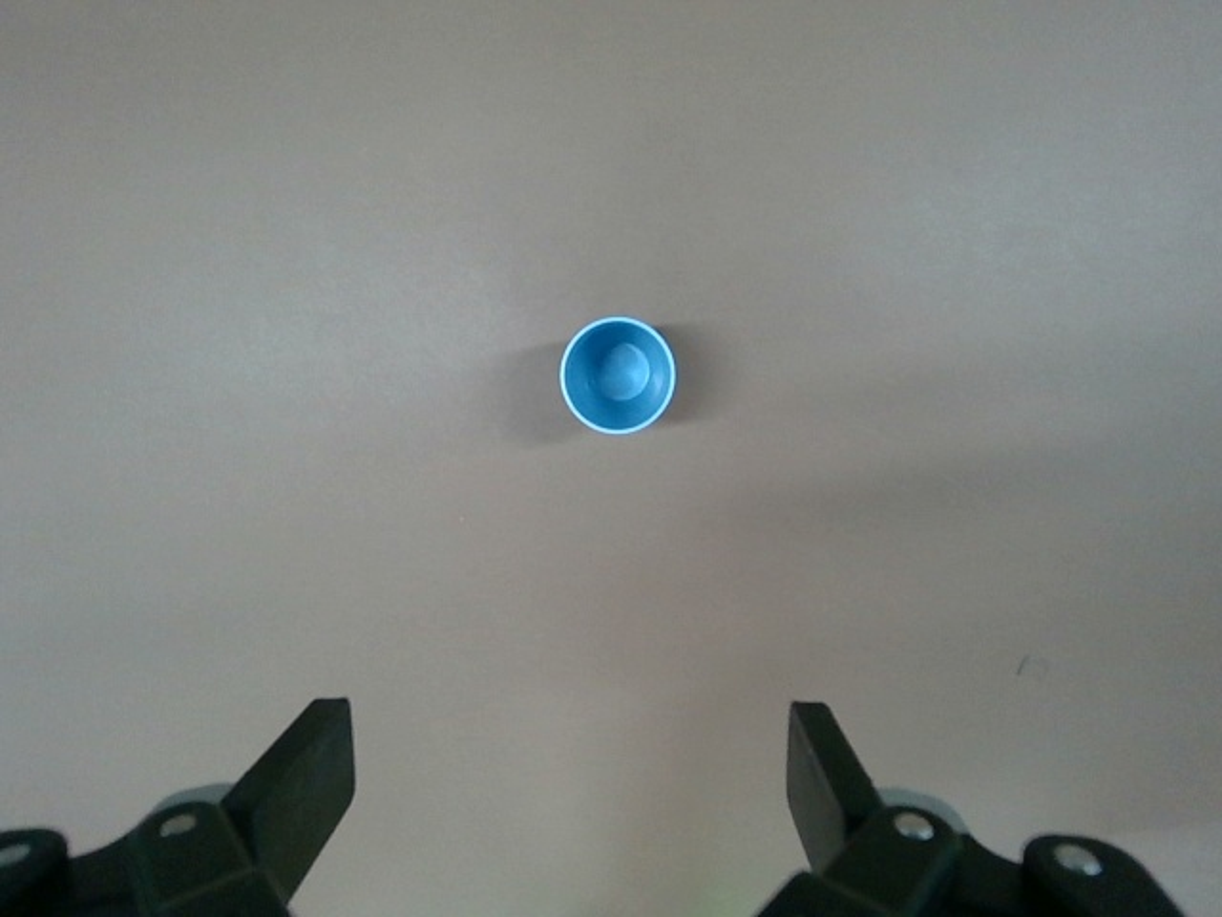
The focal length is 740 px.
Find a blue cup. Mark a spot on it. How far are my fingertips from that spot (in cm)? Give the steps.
Where the fingertips would meet: pixel (570, 746), depth ≈ 16.4 cm
Blue cup: pixel (617, 363), depth ≈ 57.3 cm
Forward = object depth - fingertip depth = 57.3 - 16.4 = 40.9 cm
Right of the fingertips ≈ 1.1 cm
Down from the fingertips ≈ -14.2 cm
Total distance = √(forward² + right² + down²) = √(40.9² + 1.1² + (-14.2)²) = 43.3 cm
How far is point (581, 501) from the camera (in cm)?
61.5
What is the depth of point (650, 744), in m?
0.648
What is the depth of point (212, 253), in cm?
58.7
